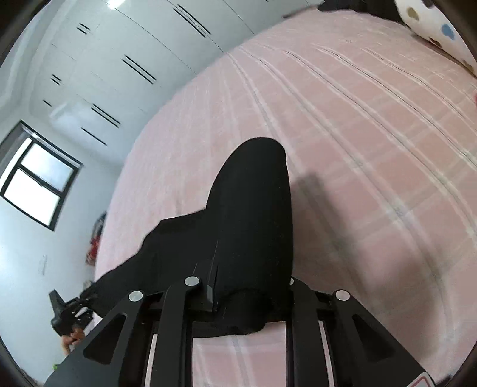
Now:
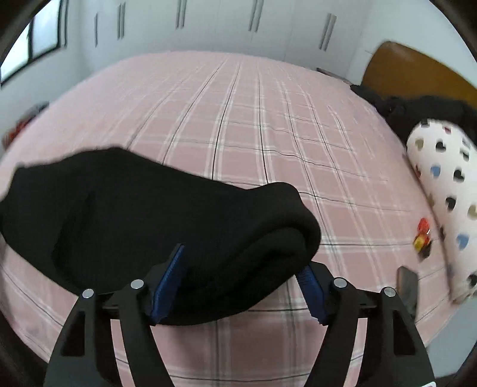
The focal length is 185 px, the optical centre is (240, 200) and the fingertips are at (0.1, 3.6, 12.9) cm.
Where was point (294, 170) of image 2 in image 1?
[325, 150]
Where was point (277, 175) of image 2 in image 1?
[310, 170]
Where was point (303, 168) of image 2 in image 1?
[332, 140]
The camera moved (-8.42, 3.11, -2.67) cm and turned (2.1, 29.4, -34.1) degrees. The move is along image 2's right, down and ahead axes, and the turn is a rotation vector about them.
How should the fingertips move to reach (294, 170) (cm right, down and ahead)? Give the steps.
Match in image 1: (325, 150)
Lens distortion: too large to triangulate
Depth by eye ≈ 32.8 cm
Right of the camera ≈ 9.9 cm
Down from the camera ≈ -5.6 cm
Offset = (right, down, depth) - fingertips = (9.9, -5.6, 32.8) - (0.1, 3.6, 12.9) = (9.8, -9.2, 19.9) cm
Between the fingers? no
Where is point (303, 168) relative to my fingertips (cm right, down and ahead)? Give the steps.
Match in image 1: (332, 140)
Lens distortion: too large to triangulate
Depth by eye ≈ 33.7 cm
Right of the camera ≈ 12.0 cm
Down from the camera ≈ -6.2 cm
Offset = (right, down, depth) - fingertips = (12.0, -6.2, 33.7) - (0.1, 3.6, 12.9) = (11.9, -9.8, 20.8) cm
Between the fingers? no
